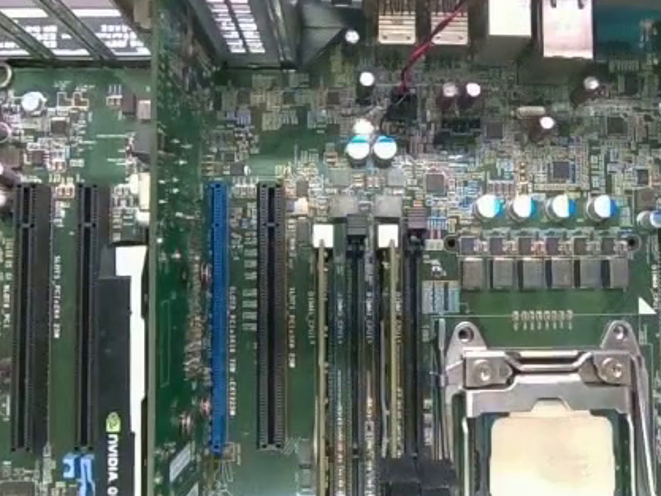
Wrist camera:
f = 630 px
Prompt: i need the depth for the spot at <278, 209>
[meters] Return JSON.
Response: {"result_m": 0.218}

Prompt: Depth to the spot at <300, 43>, please. [meters] Return JSON.
Response: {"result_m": 0.227}

Prompt: in the picture how much farther away the spot at <384, 325> is than the spot at <137, 379>
[meters] Return JSON.
Response: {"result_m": 0.066}

Prompt: Depth reading at the spot at <390, 298> in meters? Return JSON.
Response: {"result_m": 0.219}

